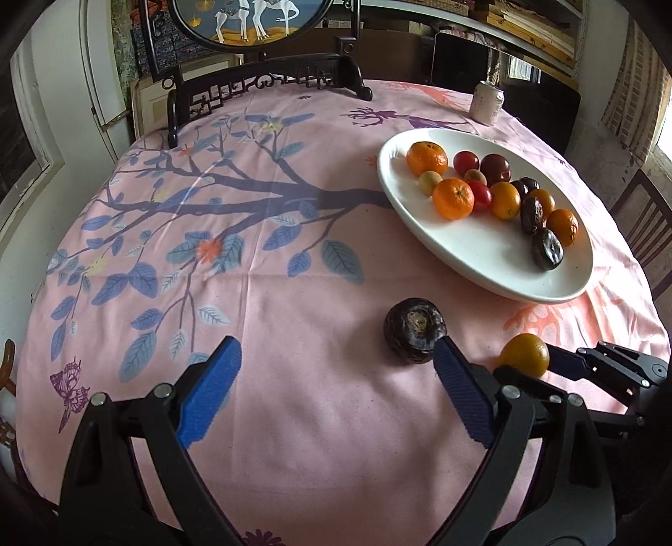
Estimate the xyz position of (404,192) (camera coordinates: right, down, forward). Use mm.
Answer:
(65, -69, 230)

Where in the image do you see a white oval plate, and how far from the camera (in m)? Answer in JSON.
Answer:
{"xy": [482, 261], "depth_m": 0.191}

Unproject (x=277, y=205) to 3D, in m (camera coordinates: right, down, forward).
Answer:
(-0.054, -0.057, 0.231)

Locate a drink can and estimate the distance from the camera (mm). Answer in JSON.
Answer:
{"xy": [486, 103], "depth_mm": 375}

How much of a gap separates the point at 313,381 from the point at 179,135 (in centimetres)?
45.8

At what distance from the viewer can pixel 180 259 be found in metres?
0.194

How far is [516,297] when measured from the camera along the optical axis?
142 millimetres

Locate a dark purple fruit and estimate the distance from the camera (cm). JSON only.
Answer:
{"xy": [415, 336], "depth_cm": 14.1}

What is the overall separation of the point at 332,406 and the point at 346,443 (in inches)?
0.96

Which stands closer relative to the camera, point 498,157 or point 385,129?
point 498,157

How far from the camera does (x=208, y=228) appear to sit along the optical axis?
21.5cm

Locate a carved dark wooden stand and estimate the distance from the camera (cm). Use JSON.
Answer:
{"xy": [269, 80], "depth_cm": 39.5}

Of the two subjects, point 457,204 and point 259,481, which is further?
point 457,204

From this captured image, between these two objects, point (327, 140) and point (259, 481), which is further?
point (327, 140)

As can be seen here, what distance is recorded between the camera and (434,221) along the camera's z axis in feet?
0.699

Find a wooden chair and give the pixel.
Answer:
(642, 227)

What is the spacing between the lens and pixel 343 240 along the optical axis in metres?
0.207

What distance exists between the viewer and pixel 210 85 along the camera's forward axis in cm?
34.0

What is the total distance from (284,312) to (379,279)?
72mm

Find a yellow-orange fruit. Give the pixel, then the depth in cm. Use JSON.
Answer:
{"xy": [524, 355], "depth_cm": 12.1}

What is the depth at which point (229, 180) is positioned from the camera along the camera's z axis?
0.259m

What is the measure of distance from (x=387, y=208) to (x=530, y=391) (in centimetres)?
18.8

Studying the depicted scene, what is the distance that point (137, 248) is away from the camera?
0.661 feet
